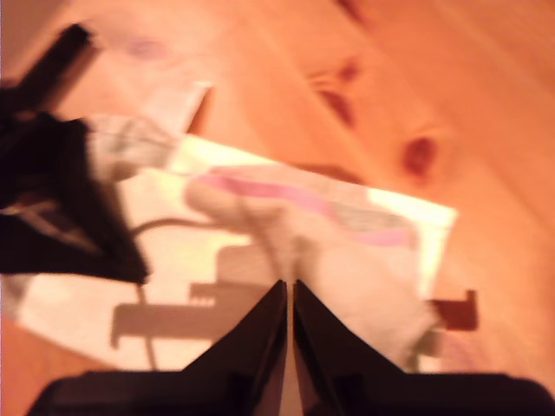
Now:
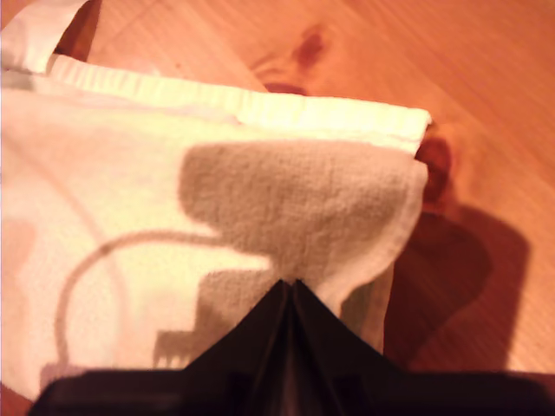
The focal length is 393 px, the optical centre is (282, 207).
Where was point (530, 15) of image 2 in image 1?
[487, 67]
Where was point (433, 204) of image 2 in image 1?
[419, 177]
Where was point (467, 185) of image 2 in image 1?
[440, 167]
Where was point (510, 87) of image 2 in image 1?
[471, 110]
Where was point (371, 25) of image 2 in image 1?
[389, 61]
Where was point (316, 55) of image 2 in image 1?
[352, 76]
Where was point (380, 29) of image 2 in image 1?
[395, 64]
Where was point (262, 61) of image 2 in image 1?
[315, 75]
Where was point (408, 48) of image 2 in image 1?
[411, 79]
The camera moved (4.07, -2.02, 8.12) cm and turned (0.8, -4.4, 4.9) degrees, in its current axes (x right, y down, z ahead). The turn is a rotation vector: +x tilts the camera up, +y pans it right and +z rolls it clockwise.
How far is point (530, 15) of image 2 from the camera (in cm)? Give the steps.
In image 1: (487, 67)
Lens distortion: small
With the camera's turn undone = (487, 67) rotated by (-0.8, 4.4, -4.9) degrees = (513, 48)
Parallax in y = 48 - 15 = 33 px
Pixels from centre = 48 - 207 = -159 px
Depth = (focal length · move down - pixels from centre · move ahead) / parallax = (393 · (-2.02) - (-159) · 8.12) / 33 = (-793.86 - (-1291.08)) / 33 = 497.22 / 33 = 15.1 cm
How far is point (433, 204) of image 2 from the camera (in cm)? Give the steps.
In image 1: (419, 177)
Lens distortion: small
With the camera's turn undone = (419, 177) rotated by (-0.8, 4.4, -4.9) degrees = (451, 168)
Parallax in y = 168 - 204 = -36 px
Pixels from centre = 168 - 207 = -39 px
Depth = (focal length · move down - pixels from centre · move ahead) / parallax = (393 · (-2.02) - (-39) · 8.12) / (-36) = (-793.86 - (-316.68)) / (-36) = -477.18 / (-36) = 13.3 cm
